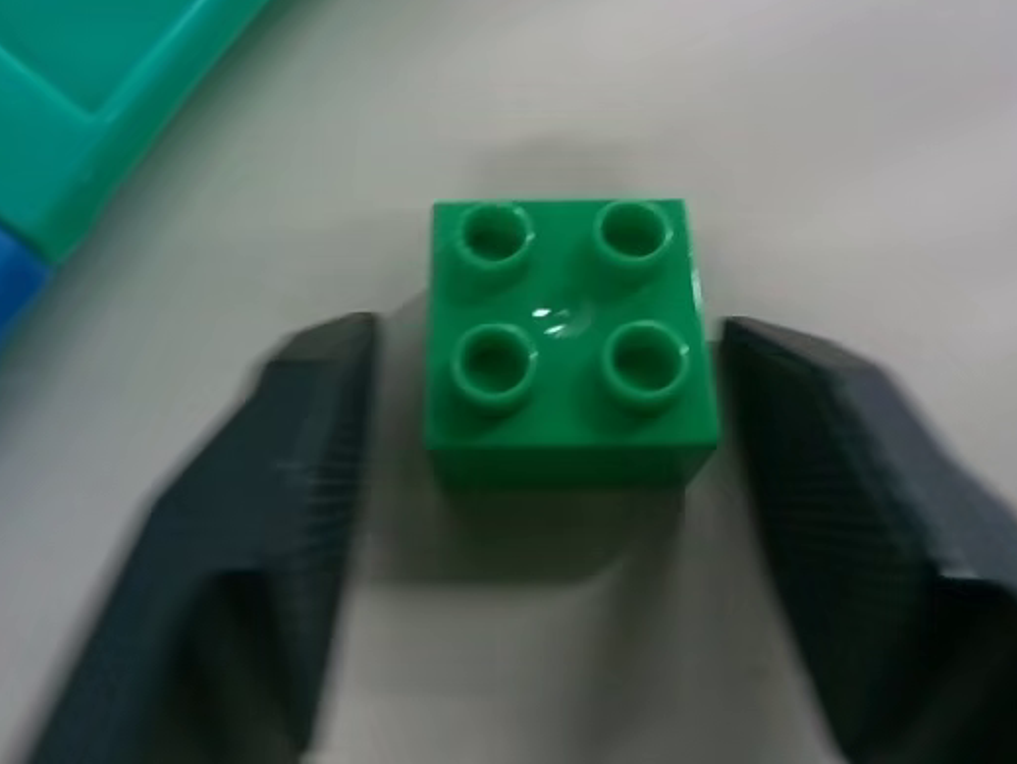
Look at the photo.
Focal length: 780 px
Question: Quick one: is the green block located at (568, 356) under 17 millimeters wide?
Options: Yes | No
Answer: No

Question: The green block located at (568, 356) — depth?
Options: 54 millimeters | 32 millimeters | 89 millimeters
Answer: 89 millimeters

